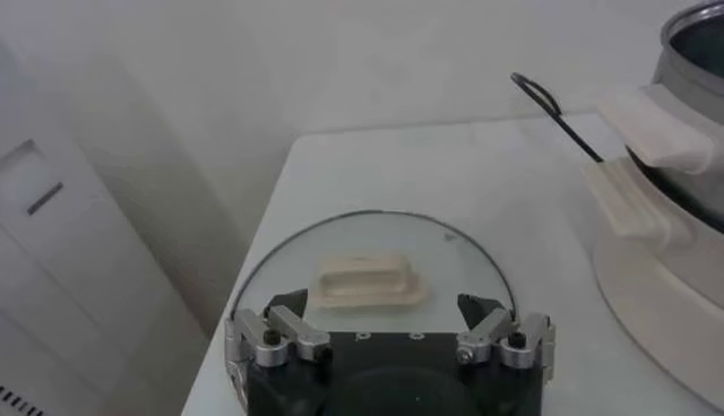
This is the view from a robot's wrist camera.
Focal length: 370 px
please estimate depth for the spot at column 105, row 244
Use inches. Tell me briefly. I'd say 21.7 in.
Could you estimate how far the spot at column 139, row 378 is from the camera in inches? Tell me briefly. Estimated at 23.7 in.
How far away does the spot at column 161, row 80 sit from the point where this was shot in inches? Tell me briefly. About 23.1 in from the camera.
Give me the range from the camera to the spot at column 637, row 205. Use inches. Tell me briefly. 9.7 in.
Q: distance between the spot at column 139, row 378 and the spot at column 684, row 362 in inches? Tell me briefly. Just about 27.7 in.
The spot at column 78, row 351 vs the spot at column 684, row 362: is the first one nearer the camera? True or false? false
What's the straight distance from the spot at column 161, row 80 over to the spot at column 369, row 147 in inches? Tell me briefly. Approximately 13.7 in.
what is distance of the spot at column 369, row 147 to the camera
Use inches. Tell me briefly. Estimated at 23.0 in.
